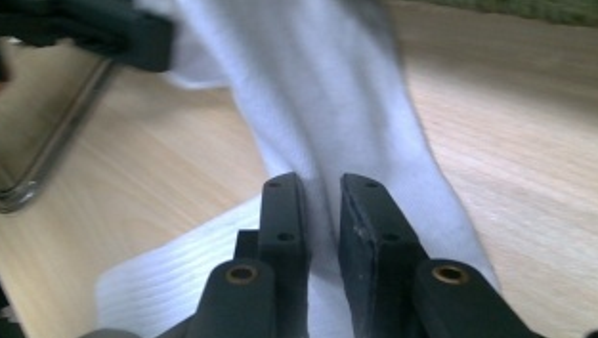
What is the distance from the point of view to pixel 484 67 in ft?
0.411

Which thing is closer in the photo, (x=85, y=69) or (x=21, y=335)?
(x=85, y=69)

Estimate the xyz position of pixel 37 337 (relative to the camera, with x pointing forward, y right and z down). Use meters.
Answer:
(0.178, -0.117, 0.075)

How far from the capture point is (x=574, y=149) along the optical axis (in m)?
0.106

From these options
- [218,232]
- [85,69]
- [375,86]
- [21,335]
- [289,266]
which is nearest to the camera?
[289,266]

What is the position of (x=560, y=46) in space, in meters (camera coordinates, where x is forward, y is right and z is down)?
(0.117, 0.071, -0.033)

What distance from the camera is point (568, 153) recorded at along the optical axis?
106 millimetres

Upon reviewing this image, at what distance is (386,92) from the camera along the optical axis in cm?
12.5

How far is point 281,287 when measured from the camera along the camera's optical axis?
0.072 meters

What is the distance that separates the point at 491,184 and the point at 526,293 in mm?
29

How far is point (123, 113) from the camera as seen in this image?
0.209 metres

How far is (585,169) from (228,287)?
9.2 centimetres

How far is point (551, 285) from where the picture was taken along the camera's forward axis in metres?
0.097

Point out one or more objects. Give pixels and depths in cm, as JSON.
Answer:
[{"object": "sock", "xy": [329, 69], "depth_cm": 14.1}]

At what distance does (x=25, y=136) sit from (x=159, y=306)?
168 millimetres

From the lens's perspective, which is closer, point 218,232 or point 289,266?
point 289,266

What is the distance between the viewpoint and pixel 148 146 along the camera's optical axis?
0.190m
